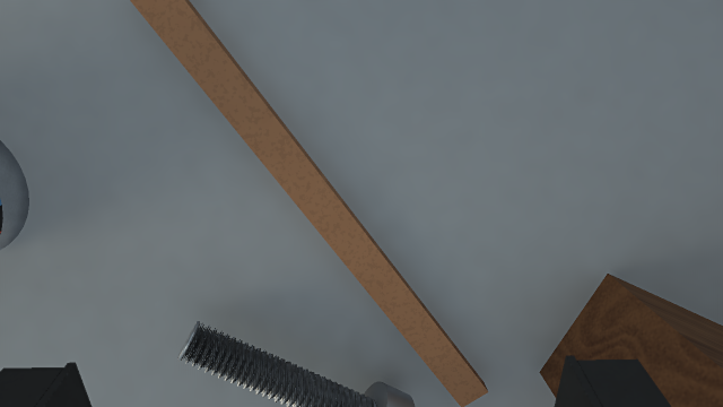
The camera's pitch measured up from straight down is 19°.
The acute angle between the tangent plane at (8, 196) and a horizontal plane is 90°.
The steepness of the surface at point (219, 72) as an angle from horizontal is 0°.
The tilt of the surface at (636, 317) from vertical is 0°.
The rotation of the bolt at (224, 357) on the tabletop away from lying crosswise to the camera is 31°.
